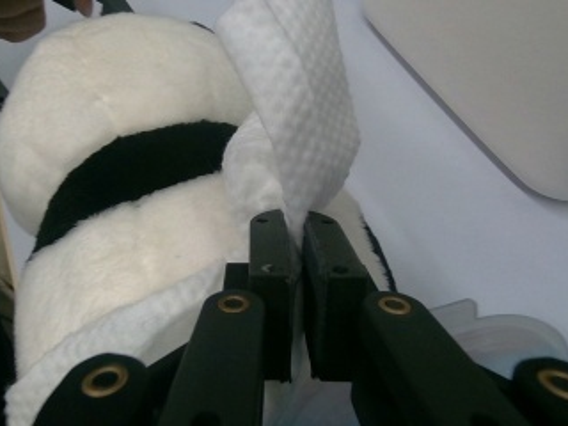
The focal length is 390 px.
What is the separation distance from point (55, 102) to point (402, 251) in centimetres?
20.4

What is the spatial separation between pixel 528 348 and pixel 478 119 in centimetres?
14.3

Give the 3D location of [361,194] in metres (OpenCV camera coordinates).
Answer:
(0.051, -0.012, 0.262)

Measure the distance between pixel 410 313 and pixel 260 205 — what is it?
5.4cm

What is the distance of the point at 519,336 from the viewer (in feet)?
0.705

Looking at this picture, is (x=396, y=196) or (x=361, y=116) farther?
(x=361, y=116)

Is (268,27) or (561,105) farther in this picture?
(561,105)

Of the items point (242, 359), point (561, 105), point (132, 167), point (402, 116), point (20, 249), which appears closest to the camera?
point (242, 359)

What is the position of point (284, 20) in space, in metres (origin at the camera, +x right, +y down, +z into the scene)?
(0.000, -0.048, 0.096)

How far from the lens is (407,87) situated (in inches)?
12.13

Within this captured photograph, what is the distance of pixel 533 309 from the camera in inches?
8.73

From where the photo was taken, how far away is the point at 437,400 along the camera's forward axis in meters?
0.050

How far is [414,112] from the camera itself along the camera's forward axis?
0.295 m

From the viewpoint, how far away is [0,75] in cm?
34.1

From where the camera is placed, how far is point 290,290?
0.076 meters

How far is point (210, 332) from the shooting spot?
0.200 ft

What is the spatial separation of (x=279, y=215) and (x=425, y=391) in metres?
0.060

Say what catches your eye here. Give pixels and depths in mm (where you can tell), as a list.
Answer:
- white textured wipe (293, 116): 97 mm
- black band (128, 169)
